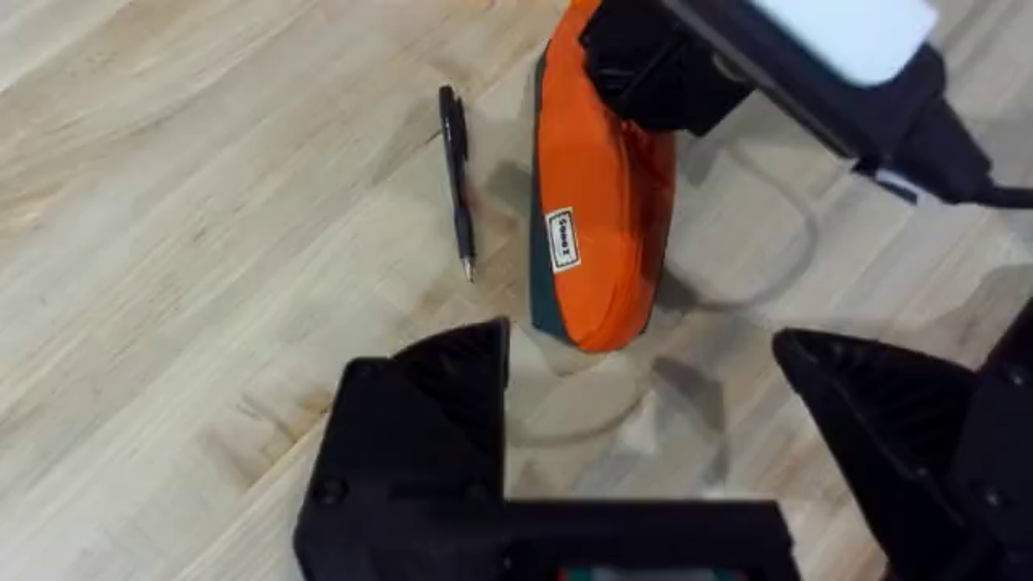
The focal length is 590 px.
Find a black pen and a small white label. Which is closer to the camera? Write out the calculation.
Black pen: at (454, 120), depth ≈ 41.0 cm
Small white label: at (560, 218), depth ≈ 35.6 cm
Depths: 35.6 < 41.0
Answer: small white label
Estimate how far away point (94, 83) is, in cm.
41.0
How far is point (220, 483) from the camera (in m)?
0.353
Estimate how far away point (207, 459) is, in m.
0.356
